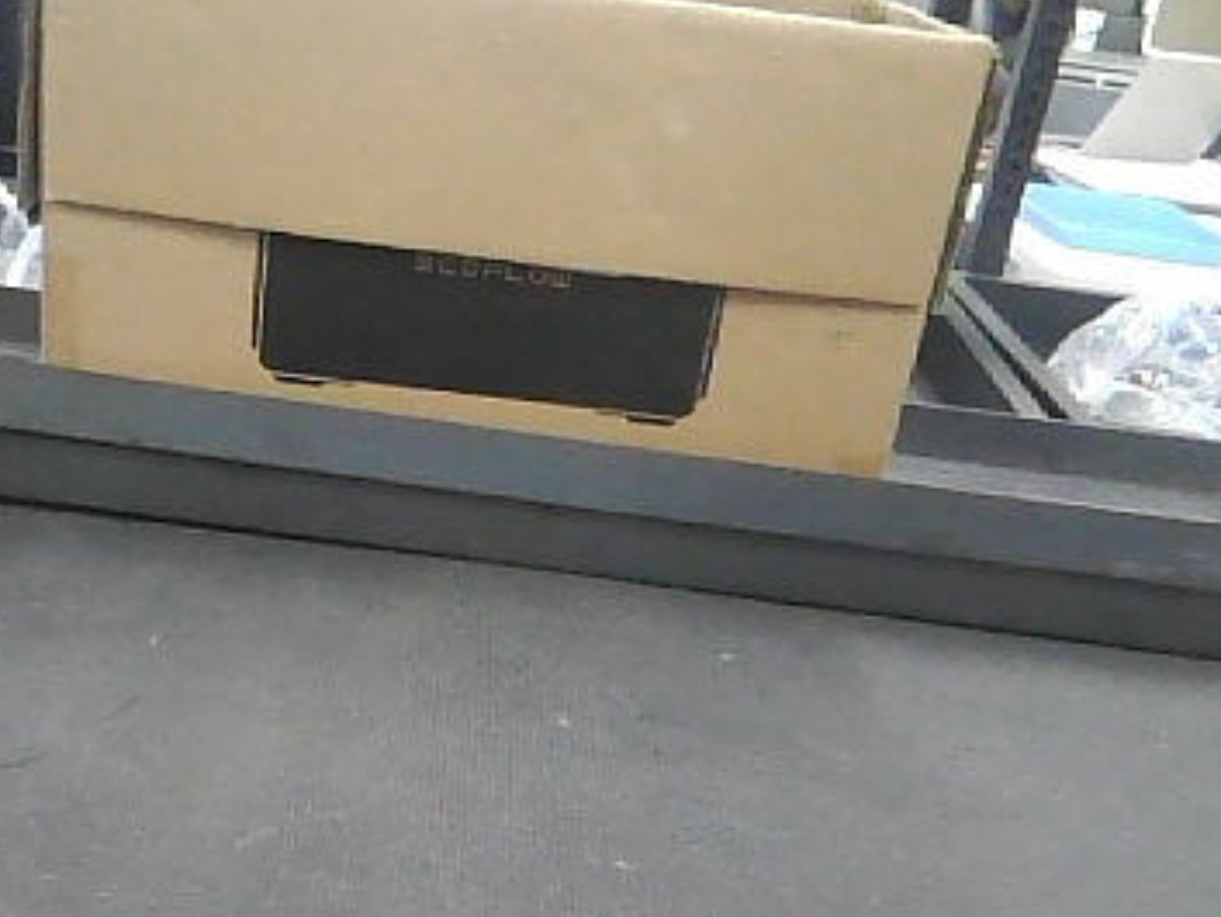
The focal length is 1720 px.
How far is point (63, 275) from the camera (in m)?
0.876
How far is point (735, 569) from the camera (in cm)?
90.8
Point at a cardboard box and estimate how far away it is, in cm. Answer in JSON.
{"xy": [458, 181], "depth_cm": 84.8}
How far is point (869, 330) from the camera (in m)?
0.886
